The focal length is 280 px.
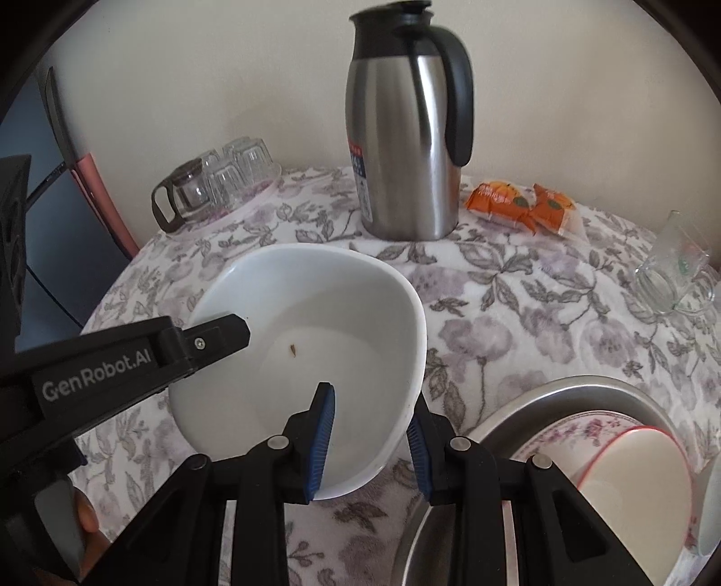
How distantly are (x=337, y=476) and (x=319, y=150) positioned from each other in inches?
22.11

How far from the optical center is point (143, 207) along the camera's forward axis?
2.601 ft

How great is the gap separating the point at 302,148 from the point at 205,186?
0.701ft

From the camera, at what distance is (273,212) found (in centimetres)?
40.6

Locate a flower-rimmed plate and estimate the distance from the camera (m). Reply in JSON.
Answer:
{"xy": [577, 433], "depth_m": 0.128}

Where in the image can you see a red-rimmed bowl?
[641, 487]

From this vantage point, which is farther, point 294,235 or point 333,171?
point 333,171

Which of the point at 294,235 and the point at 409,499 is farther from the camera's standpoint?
the point at 294,235

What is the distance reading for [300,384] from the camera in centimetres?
15.5

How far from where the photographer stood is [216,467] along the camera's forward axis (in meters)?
0.068

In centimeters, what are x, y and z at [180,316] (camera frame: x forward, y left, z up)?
(29.4, 23.3, 0.2)

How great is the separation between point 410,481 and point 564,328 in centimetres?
19.8

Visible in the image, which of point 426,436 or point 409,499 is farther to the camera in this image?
point 409,499

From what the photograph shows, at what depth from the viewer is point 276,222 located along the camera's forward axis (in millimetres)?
386

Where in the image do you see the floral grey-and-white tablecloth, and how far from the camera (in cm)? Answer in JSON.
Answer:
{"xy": [518, 315], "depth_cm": 23.4}

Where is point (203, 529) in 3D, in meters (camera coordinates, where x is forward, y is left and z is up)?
(0.044, 0.040, -0.052)

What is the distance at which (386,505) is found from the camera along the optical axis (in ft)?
0.527

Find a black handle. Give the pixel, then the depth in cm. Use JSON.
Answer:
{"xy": [459, 112], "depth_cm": 15.7}

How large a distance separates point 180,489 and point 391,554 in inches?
6.22

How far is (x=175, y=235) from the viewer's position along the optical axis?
1.359ft

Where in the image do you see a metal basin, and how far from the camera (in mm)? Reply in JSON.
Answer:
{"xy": [585, 392], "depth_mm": 133}

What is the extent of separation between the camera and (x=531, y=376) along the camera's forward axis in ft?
0.653
